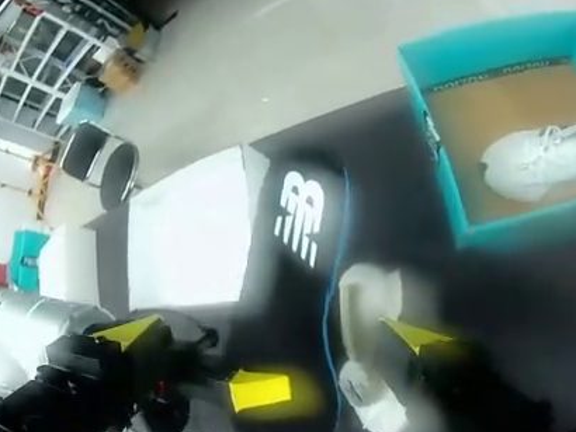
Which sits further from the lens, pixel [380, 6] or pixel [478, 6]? pixel [380, 6]
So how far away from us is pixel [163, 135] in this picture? approx. 7.1 feet
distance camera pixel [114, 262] approx. 2.8 feet
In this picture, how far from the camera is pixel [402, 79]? approx. 4.3 feet
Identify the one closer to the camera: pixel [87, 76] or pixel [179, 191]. pixel [179, 191]
